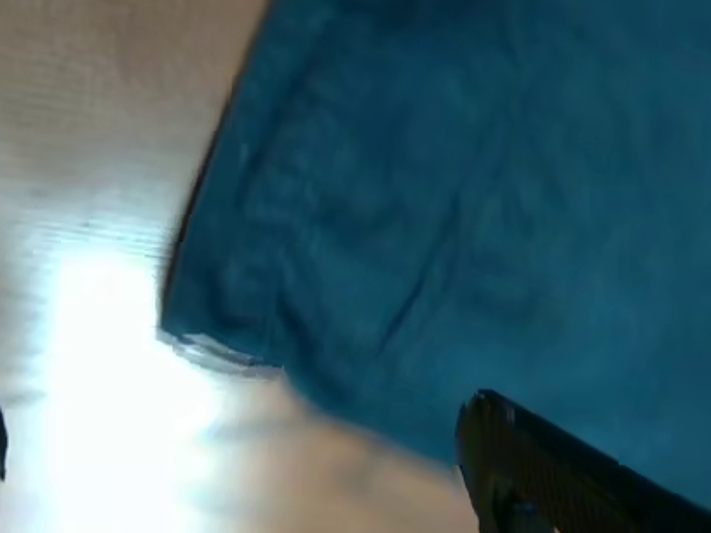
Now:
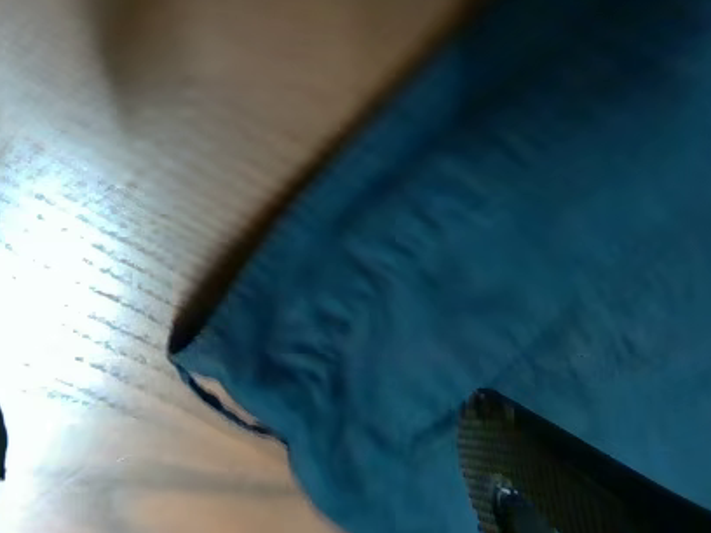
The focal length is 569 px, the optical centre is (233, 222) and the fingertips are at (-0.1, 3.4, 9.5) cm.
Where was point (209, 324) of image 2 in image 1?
[176, 294]
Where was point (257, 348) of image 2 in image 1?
[212, 304]
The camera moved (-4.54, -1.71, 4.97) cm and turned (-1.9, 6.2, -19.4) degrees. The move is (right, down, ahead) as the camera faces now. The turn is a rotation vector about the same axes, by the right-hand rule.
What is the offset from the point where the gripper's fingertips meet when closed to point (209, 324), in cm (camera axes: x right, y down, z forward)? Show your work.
Match in image 1: (176, 294)
Lens distortion: small
Corrected for the turn = (176, 294) rotated by (1.9, -6.2, 19.4) degrees = (96, 243)
Parallax in x = 96 - 209 = -113 px
Pixels from centre = 96 - 233 = -137 px
Depth = (focal length * move right - pixels from centre * move ahead) / parallax = (569 * (-4.54) - (-137) * 4.97) / (-113) = (-2583.26 - (-680.89)) / (-113) = -1902.37 / (-113) = 16.8 cm
Right of the camera = (x - centre x) * depth / focal length = (209 - 233) * 16.8 / 569 = -0.7 cm
Down from the camera = (y - centre y) * depth / focal length = (324 - 222) * 16.8 / 569 = 3.0 cm
From the fingertips = (right, down, depth) - fingertips = (-0.7, 3.0, 16.8) - (-0.1, 3.4, 9.5) = (-0.6, -0.4, 7.3) cm
If I closed now, would that point be between the fingertips? no
